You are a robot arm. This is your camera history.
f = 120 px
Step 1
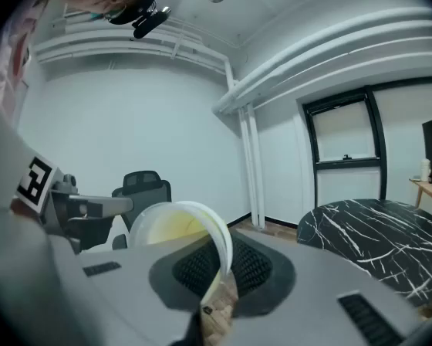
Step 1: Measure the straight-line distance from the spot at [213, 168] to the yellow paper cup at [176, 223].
1.70 meters
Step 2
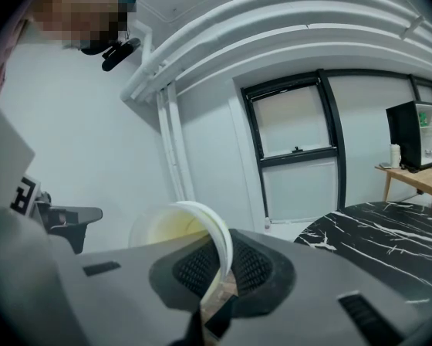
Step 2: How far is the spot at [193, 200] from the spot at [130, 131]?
1.06 meters
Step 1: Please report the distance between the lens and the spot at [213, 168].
1.81 meters
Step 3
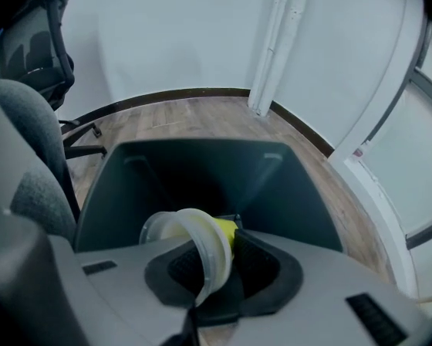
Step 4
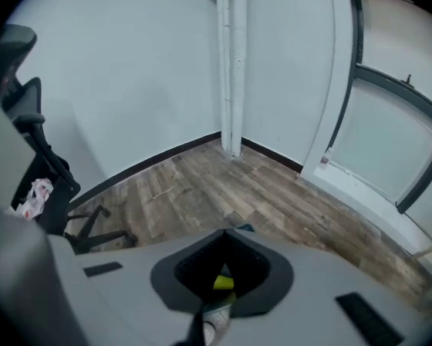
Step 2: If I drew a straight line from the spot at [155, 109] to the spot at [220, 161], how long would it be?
1.23 meters
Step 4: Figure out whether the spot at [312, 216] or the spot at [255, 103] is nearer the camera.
the spot at [312, 216]
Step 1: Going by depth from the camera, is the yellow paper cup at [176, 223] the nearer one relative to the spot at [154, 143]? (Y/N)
Y
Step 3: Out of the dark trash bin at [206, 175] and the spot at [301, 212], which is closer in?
the spot at [301, 212]
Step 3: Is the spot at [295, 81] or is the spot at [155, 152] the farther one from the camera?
the spot at [295, 81]
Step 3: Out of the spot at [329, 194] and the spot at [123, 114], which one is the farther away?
the spot at [123, 114]
